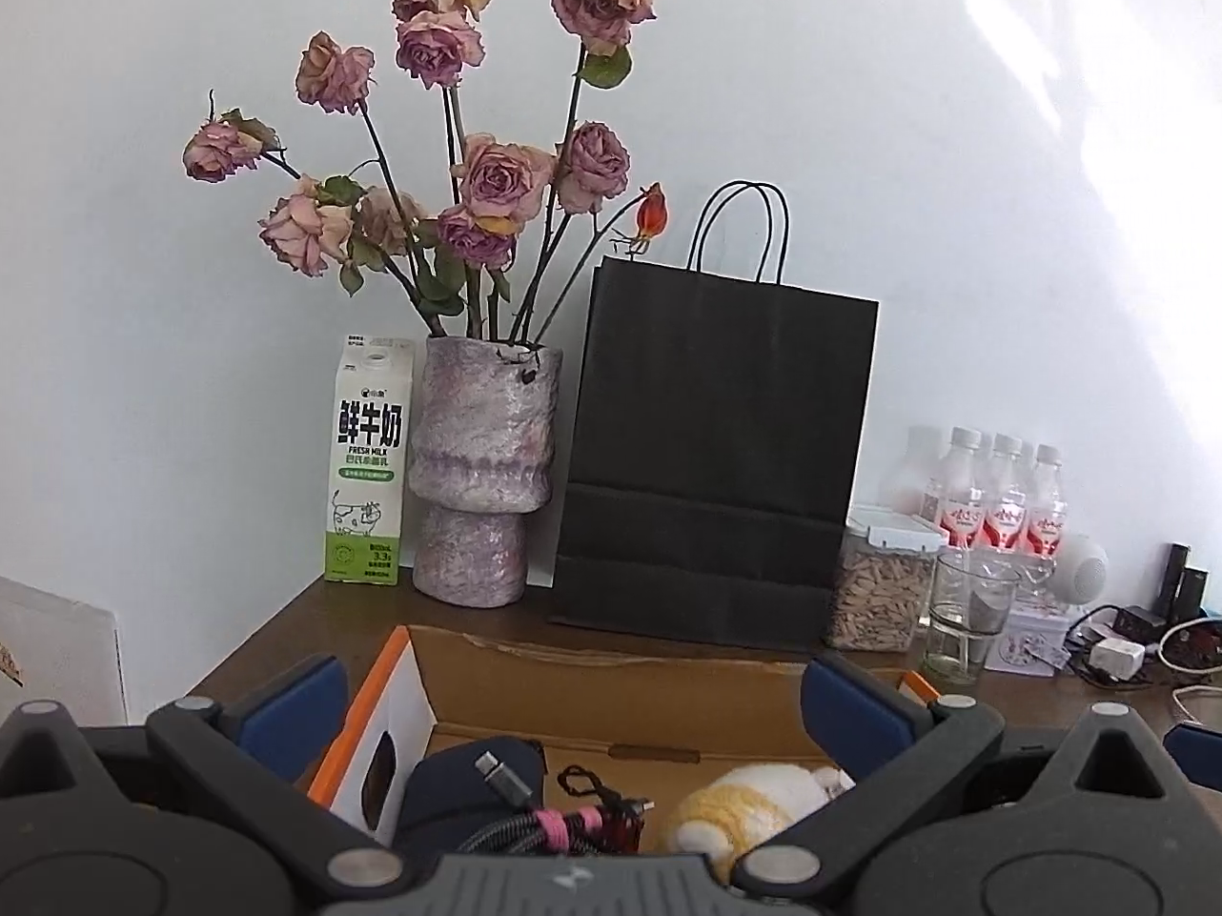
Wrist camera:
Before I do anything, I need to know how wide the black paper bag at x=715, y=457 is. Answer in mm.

249 mm or so.

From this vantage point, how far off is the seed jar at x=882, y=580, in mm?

The camera is 621 mm from the seed jar at x=882, y=580.

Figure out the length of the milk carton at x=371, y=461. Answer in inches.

I'd say 9.2 in.

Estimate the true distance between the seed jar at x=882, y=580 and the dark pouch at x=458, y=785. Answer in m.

I'd say 0.472 m.

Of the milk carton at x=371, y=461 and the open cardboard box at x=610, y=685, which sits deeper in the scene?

The milk carton is further.

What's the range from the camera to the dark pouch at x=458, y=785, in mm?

It's about 298 mm away.

